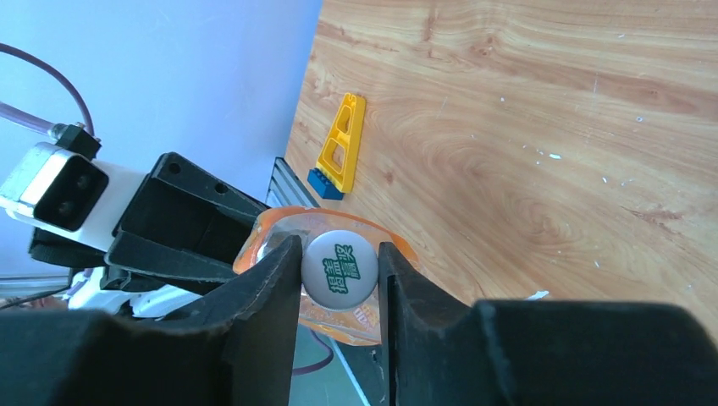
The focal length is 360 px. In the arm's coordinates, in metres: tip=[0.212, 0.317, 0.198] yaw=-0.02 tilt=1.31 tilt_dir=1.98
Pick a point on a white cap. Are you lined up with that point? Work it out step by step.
White cap: at (339, 262)
Going straight down, the gripper lands at: (575, 253)
Gap right in the image ~ 0.014 m, ignoring height (the point only appears left of the landing spot because of the viewpoint)
Gap up in the image ~ -0.008 m
Image right, in the arm's axes = (cos(yaw), sin(yaw)) = (cos(-0.02), sin(-0.02)) = (1.000, -0.020)
Image up, in the arm's axes = (-sin(yaw), cos(yaw)) = (0.020, 1.000)
Move = gap right * image right + gap up * image up = 0.014 * (1.000, -0.020) + (-0.008) * (0.020, 1.000) = (0.014, -0.008) m
Target = tip + move = (0.212, 0.317) + (0.014, -0.008) = (0.226, 0.309) m
Distance to move = sqrt(0.014**2 + (-0.008)**2) = 0.016 m
Lined up (within 0.02 m)? 0.016 < 0.02, so yes
